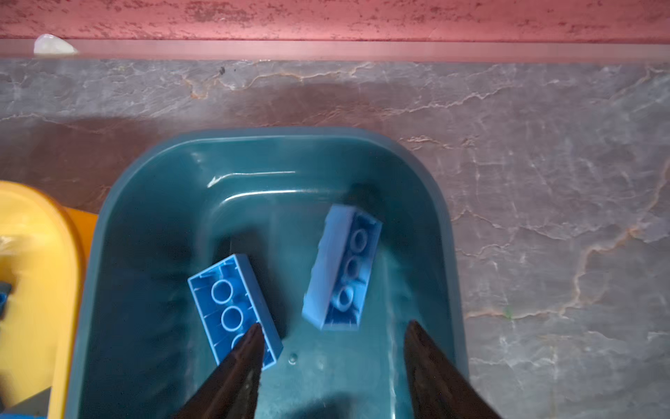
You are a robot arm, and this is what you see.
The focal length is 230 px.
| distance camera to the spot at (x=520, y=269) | 0.168 meters |
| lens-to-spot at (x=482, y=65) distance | 0.194 meters |
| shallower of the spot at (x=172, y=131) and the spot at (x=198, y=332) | the spot at (x=198, y=332) |
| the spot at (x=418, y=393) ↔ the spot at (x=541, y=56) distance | 0.268 meters |
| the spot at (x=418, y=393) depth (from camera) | 0.080 meters |
